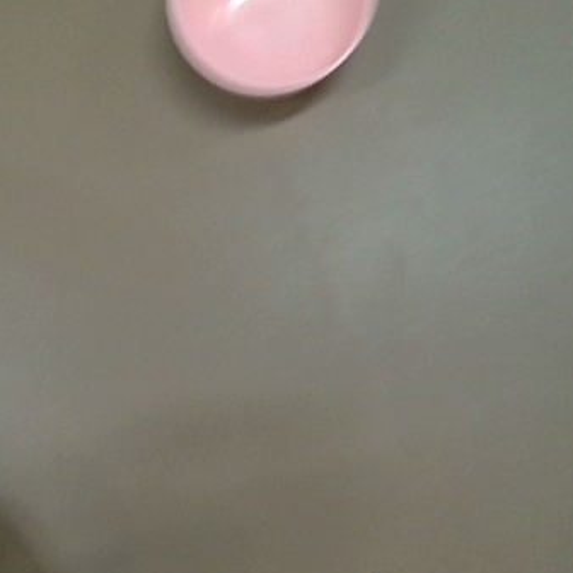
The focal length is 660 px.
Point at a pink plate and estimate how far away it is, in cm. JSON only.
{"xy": [268, 16], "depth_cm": 47.5}
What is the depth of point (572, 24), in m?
0.463
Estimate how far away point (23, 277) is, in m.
0.513
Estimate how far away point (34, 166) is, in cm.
50.8
